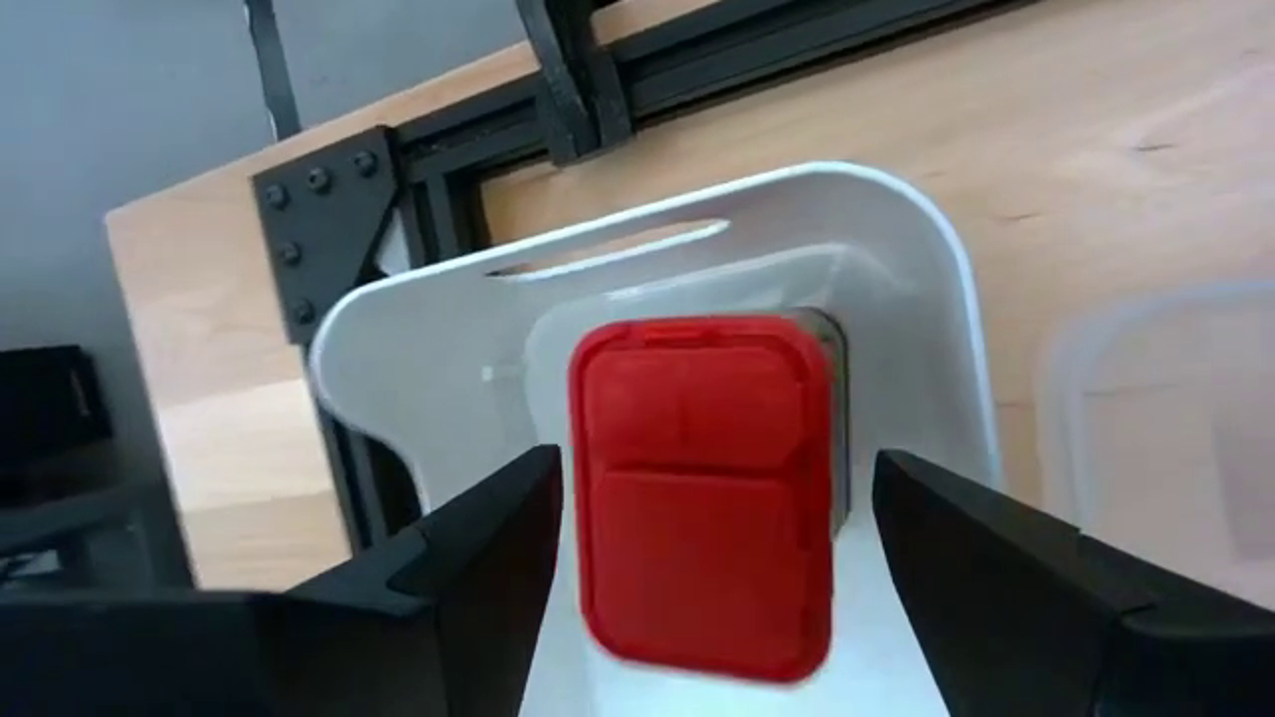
Query: Not the length, the width: how wide is the red lid?
[a] 4.8 cm
[b] 2.6 cm
Result: a
Query: Give me the depth of the red lid.
[a] 23.7 cm
[b] 11.8 cm
Result: b
